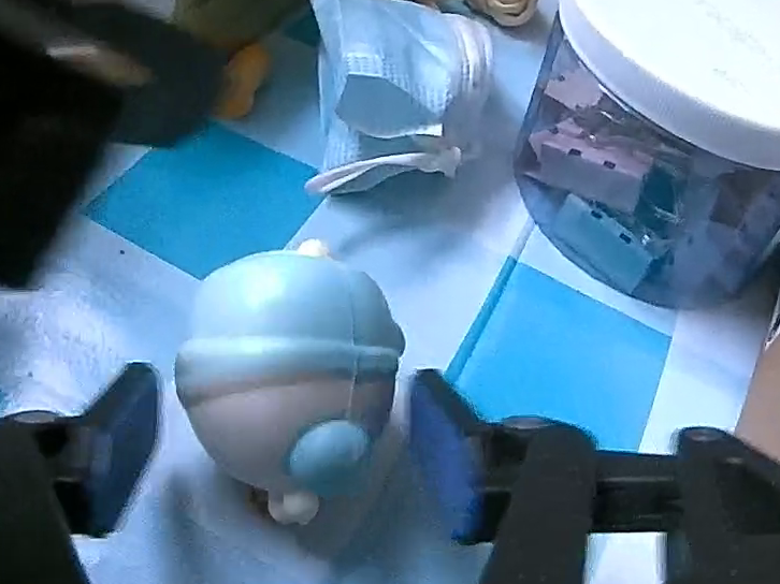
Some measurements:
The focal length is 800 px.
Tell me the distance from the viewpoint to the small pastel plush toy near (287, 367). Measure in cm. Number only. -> 13.3
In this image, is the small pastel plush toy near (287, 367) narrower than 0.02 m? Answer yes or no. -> no
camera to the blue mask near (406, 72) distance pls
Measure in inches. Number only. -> 8.4
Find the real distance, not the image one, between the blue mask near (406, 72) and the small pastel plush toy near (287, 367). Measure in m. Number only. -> 0.106
